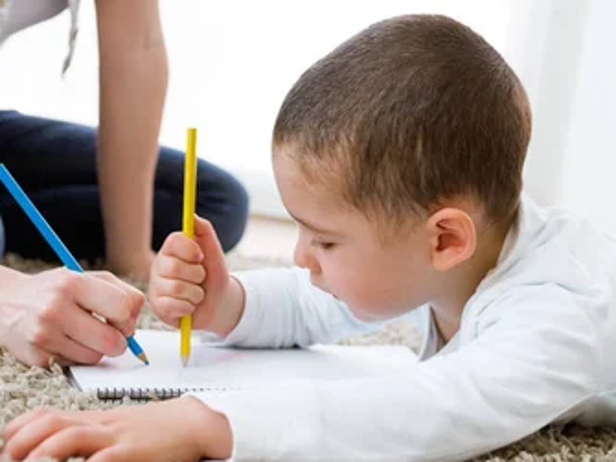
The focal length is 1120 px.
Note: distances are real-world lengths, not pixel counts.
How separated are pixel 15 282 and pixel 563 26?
169cm

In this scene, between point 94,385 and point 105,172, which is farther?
point 105,172

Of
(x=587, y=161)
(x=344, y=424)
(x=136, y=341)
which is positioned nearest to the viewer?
(x=344, y=424)

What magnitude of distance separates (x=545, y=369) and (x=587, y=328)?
2.3 inches

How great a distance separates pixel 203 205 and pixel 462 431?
862 millimetres

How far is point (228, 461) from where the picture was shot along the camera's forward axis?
2.31ft

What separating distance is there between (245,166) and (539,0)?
0.74 meters

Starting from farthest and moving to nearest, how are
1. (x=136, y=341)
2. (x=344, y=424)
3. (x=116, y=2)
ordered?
(x=116, y=2)
(x=136, y=341)
(x=344, y=424)

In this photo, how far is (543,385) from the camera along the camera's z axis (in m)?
0.78

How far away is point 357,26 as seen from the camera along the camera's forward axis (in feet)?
8.06

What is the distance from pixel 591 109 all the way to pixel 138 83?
119cm

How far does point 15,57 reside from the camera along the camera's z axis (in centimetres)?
249

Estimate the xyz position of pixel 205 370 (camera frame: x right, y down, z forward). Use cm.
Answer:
(-8, 11, 92)

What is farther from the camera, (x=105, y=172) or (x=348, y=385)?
(x=105, y=172)

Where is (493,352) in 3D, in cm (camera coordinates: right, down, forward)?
(13, 9, 78)

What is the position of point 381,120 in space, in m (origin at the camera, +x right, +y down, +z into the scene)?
(0.05, -0.08, 0.82)

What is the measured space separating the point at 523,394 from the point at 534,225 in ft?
0.58

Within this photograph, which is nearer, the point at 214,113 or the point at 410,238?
the point at 410,238

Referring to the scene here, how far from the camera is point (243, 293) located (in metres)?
1.00

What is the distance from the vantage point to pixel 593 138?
2.30 m

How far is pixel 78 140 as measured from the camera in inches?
60.8

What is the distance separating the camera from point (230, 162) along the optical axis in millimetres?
2515

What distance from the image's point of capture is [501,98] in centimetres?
84
